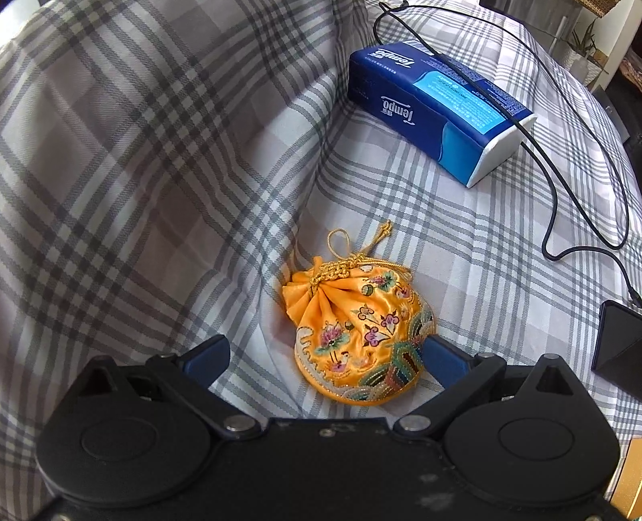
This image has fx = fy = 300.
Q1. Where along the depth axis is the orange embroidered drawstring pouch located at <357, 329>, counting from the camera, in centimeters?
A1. 14.4 cm

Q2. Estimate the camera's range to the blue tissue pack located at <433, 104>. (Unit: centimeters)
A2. 20.2 cm

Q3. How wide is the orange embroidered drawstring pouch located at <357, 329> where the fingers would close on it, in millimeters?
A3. 77 mm

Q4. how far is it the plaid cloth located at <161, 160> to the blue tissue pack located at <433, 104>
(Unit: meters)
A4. 0.197 m

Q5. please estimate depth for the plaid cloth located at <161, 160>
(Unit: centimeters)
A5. 12.2 cm

